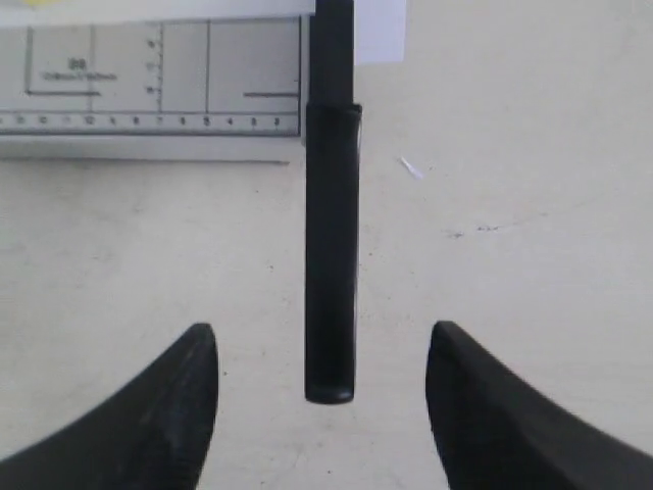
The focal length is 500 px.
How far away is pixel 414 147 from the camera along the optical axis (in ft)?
0.809

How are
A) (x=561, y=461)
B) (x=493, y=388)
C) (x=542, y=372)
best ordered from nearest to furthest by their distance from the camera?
1. (x=561, y=461)
2. (x=493, y=388)
3. (x=542, y=372)

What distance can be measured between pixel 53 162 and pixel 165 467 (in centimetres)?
21.3

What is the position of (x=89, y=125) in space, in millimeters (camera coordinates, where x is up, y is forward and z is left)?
(41, 214, 100)

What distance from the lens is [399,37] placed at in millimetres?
249

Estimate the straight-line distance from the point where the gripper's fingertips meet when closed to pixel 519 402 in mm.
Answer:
50

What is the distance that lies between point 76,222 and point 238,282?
0.283ft

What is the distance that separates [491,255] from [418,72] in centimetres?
9.6

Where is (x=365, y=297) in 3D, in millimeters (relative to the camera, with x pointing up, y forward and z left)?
(-36, 243, -20)

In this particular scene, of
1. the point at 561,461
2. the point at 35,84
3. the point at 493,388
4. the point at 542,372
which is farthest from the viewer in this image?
the point at 542,372

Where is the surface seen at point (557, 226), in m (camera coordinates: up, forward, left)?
(-0.001, 0.241, -0.111)

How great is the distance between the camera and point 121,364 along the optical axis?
0.245 meters

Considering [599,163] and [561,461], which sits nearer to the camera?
[561,461]

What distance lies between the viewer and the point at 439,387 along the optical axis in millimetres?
108

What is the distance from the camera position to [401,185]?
24.6 cm

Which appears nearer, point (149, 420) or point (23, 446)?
point (149, 420)

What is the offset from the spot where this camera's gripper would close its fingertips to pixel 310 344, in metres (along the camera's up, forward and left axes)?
(-0.010, 0.055, 0.004)

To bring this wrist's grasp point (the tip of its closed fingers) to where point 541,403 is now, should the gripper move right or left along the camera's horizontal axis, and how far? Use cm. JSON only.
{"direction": "right", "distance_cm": 3.6}

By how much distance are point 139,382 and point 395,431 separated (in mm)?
176

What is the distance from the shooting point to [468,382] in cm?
9.2

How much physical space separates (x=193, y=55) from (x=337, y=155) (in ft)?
0.279

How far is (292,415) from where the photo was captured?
9.43 inches

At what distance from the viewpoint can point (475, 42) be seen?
0.248 metres

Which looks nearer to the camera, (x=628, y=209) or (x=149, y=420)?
(x=149, y=420)

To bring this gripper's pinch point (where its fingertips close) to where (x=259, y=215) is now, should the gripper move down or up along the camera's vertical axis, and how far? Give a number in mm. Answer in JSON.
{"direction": "up", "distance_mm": 36}

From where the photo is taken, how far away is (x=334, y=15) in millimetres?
185

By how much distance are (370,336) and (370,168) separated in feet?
0.266
